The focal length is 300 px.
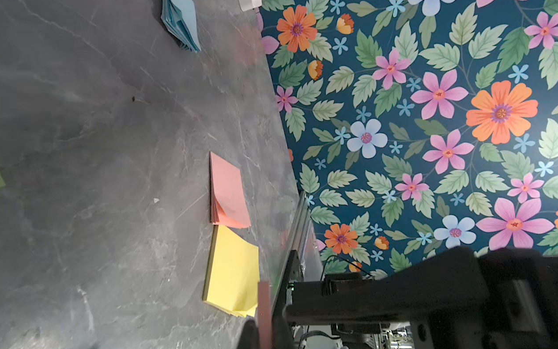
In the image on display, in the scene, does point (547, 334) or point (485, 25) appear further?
point (485, 25)

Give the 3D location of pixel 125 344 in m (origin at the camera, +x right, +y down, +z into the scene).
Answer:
(-0.099, 0.102, 0.191)

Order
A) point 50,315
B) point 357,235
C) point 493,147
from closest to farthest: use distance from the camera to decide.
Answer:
point 50,315 < point 493,147 < point 357,235

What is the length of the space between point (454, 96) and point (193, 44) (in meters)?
0.580

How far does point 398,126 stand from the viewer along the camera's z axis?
27.18 inches

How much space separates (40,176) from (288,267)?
43.7cm

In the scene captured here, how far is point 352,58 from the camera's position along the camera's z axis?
0.654 metres

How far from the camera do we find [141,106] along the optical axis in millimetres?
233

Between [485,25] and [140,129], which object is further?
[485,25]

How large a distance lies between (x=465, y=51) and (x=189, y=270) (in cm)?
65.5

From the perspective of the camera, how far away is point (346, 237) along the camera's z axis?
830mm

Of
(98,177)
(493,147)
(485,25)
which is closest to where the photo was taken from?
(98,177)

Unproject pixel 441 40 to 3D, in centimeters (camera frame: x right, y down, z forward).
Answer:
(33.2, -25.8, 60.9)

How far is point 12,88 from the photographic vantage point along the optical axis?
146mm

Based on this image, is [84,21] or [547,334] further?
[84,21]

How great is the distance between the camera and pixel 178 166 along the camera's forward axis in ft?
0.890

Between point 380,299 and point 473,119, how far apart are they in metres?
0.685

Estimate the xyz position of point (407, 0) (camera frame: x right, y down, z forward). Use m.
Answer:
(0.258, -0.328, 0.594)

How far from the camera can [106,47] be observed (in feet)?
0.681

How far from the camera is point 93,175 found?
0.184 metres

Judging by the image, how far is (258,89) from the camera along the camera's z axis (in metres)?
0.535

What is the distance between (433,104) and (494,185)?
234 millimetres

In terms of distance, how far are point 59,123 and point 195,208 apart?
14.2 centimetres
